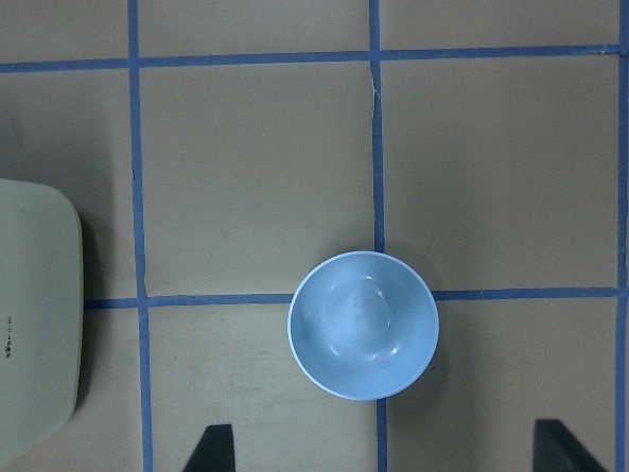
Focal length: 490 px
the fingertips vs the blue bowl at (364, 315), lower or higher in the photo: lower
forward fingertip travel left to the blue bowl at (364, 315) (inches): 13.0
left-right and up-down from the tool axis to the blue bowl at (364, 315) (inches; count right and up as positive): (0.3, -1.5)
